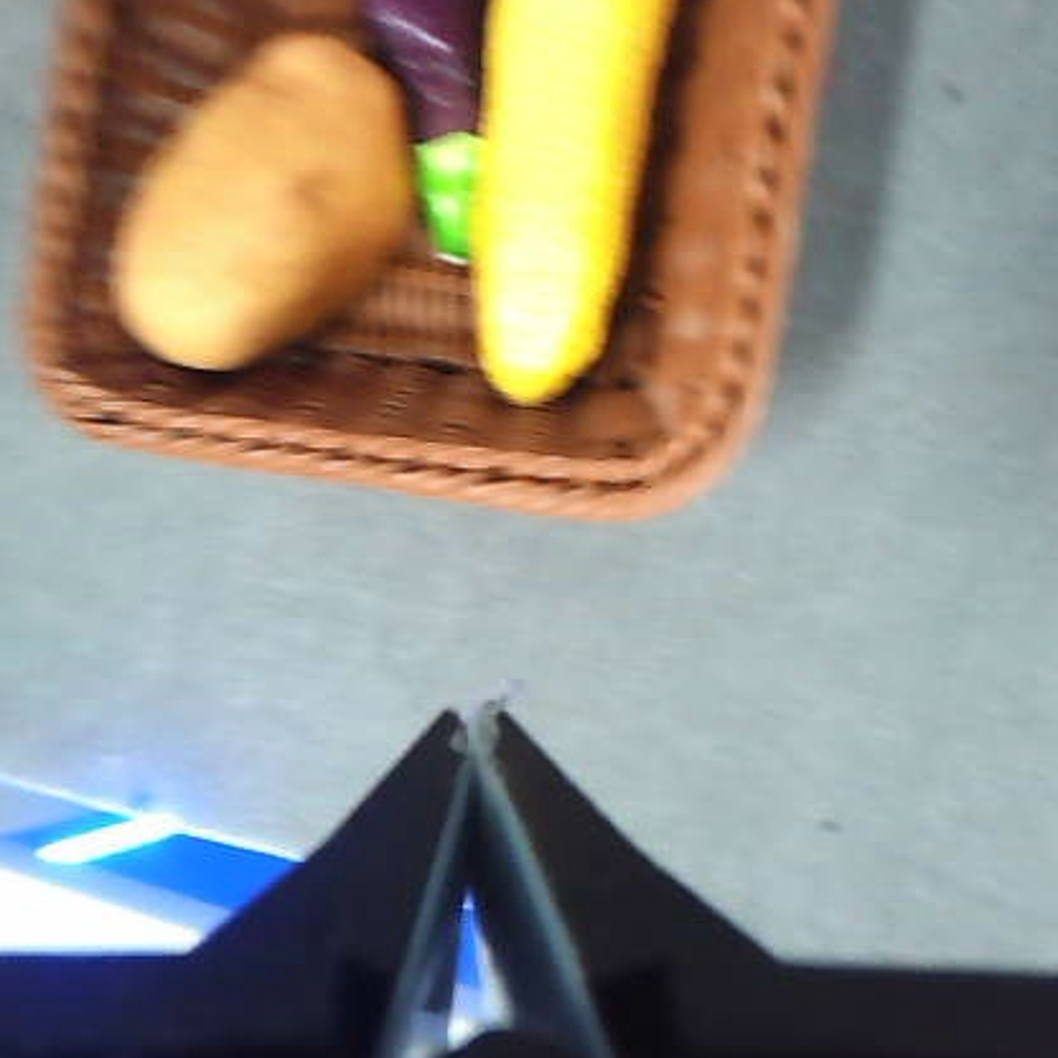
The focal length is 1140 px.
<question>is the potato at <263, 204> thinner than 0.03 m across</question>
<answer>No.</answer>
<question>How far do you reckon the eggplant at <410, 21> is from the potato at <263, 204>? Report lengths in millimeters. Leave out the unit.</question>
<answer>64</answer>
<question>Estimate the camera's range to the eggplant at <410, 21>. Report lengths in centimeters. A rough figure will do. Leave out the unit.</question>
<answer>30</answer>
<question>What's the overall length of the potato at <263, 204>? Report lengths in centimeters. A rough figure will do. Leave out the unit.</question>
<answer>9</answer>
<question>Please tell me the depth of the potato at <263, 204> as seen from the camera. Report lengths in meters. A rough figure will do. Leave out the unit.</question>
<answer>0.28</answer>
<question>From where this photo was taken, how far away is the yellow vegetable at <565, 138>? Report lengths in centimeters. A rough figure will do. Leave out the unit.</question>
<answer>29</answer>
